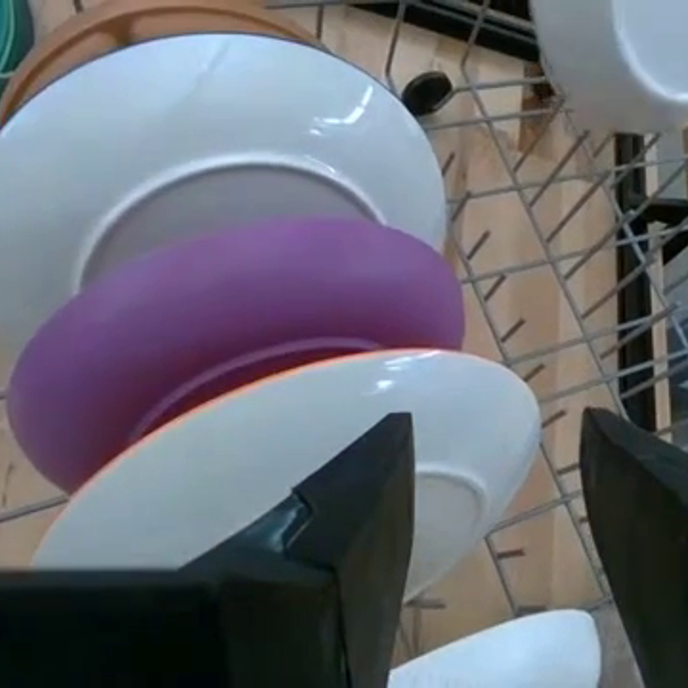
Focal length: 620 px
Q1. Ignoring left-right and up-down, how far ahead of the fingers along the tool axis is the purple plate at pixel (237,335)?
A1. 10.2 cm

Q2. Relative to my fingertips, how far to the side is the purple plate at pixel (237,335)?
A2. left 7.8 cm

